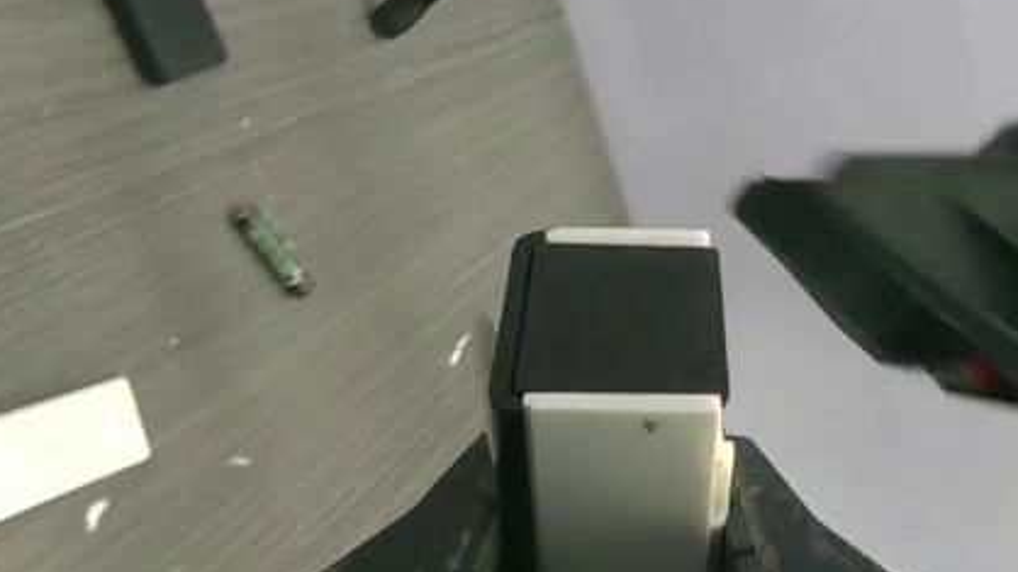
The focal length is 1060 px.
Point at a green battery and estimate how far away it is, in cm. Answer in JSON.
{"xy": [266, 239], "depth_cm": 42.1}
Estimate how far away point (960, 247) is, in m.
0.279
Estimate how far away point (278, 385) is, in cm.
41.6
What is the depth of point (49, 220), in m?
0.333
